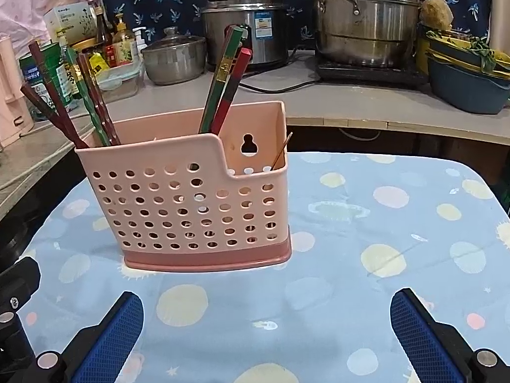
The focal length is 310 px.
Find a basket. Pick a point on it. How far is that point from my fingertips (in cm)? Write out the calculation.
Where the fingertips would meet: at (270, 294), depth ≈ 12.9 cm
Basket: at (186, 201), depth ≈ 25.7 cm
Forward = object depth - fingertip depth = 25.7 - 12.9 = 12.8 cm
Right of the fingertips ≈ -7.0 cm
Down from the fingertips ≈ -4.3 cm
Distance = √(forward² + right² + down²) = √(12.8² + (-7.0)² + (-4.3)²) = 15.2 cm
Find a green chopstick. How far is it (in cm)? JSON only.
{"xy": [236, 36], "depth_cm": 17.5}
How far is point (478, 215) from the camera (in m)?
0.336
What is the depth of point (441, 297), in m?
0.251
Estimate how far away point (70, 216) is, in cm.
39.4
